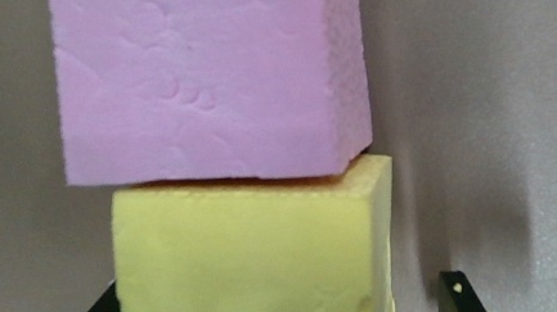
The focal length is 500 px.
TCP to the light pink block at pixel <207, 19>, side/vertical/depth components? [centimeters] 1.5 cm to the left, 8.3 cm up and 4.9 cm back in the gripper frame.
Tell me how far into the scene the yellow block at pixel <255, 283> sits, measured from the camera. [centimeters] 10.3 cm.
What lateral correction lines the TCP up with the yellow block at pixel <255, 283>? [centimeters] Just about 0.4 cm to the left.
